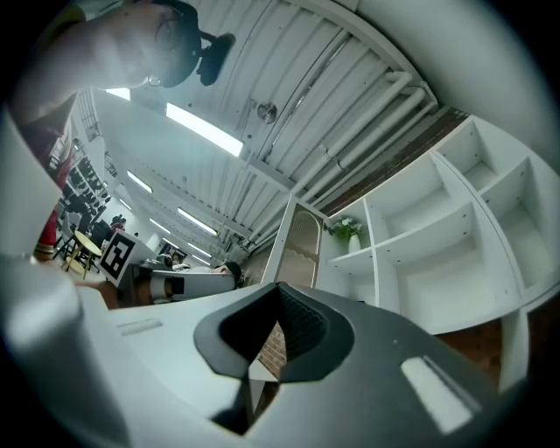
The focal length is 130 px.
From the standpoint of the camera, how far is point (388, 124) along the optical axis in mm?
704

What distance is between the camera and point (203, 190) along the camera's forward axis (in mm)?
2560

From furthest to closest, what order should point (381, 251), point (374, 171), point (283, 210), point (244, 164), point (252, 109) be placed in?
1. point (283, 210)
2. point (244, 164)
3. point (252, 109)
4. point (374, 171)
5. point (381, 251)

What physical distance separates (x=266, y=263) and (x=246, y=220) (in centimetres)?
120.1

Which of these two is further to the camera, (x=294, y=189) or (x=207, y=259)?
(x=207, y=259)

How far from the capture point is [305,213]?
77.8 centimetres

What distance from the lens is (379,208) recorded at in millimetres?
660

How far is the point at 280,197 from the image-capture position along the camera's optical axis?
2.186m

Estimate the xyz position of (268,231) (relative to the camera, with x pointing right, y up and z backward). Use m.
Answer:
(-0.233, -0.188, -2.311)

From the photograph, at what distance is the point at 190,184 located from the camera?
250.8 cm

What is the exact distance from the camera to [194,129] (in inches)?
46.47

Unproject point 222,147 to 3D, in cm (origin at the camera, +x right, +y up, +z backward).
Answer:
(-66.3, 83.0, -130.9)

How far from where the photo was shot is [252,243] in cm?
290.5

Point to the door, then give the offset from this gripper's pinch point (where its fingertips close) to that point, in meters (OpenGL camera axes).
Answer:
(302, 245), offset (0.113, -0.071, -0.547)

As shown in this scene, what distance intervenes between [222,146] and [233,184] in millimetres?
976

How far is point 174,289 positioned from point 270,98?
5.557 ft

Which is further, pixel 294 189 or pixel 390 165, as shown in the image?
pixel 294 189

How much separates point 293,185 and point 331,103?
3.632ft
